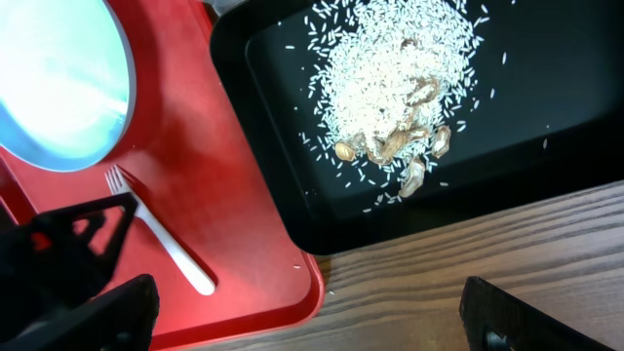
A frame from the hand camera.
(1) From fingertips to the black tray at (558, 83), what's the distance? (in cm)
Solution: 22.8
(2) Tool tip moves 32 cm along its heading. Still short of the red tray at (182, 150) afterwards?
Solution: no
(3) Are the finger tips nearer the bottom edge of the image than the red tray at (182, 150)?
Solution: yes
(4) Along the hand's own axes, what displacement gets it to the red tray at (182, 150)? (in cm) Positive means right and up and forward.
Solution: (-11.5, -2.7, 19.5)
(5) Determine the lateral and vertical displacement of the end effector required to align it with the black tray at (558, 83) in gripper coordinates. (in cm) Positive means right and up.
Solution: (16.8, 3.9)
